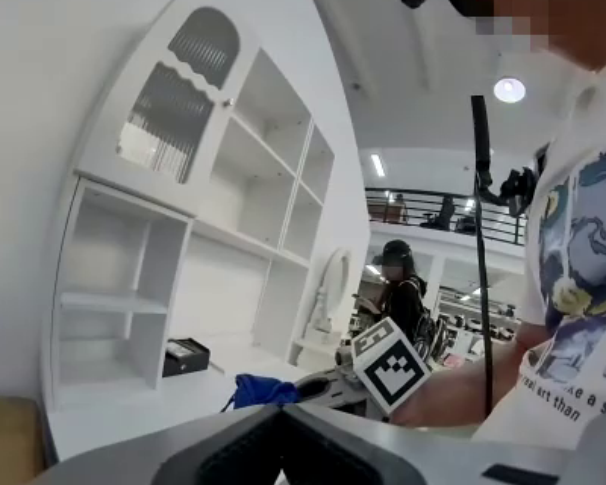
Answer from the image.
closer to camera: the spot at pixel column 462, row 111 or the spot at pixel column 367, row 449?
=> spot at pixel column 367, row 449
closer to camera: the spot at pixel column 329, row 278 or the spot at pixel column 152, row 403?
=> spot at pixel column 152, row 403
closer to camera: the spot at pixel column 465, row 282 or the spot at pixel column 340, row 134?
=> spot at pixel column 340, row 134
